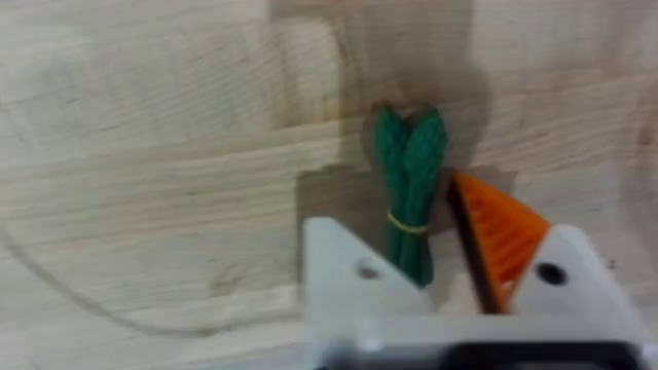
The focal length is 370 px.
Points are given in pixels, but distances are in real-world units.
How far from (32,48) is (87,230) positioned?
86mm

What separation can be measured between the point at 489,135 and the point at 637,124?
0.08 metres

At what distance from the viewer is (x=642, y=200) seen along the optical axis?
0.21m

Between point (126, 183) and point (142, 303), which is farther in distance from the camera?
point (142, 303)

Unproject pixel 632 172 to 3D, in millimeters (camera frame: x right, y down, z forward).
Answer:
(168, -9, 206)

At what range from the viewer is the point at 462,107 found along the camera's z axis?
0.609ft

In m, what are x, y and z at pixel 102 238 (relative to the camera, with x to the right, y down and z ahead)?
(-0.114, 0.025, 0.190)

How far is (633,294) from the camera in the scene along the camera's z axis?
23.4cm

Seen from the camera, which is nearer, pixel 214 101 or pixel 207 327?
pixel 214 101

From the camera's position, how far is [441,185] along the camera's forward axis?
7.92 inches

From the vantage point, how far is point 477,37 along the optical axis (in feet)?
0.58

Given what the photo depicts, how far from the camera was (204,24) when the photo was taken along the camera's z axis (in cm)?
16.4

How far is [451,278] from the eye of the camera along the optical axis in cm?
22.1

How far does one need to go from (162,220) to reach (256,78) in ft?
0.28

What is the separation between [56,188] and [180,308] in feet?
0.28

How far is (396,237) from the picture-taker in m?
0.19

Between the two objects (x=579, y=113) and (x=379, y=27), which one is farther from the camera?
(x=579, y=113)

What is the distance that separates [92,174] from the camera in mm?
179

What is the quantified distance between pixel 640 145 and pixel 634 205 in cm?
3.5

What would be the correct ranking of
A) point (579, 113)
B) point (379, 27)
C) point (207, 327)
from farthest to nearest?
point (207, 327)
point (579, 113)
point (379, 27)

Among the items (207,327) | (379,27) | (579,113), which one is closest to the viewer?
(379,27)

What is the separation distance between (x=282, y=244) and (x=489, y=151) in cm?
11.9

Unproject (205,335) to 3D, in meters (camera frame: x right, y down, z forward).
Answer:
(-0.069, 0.084, 0.214)
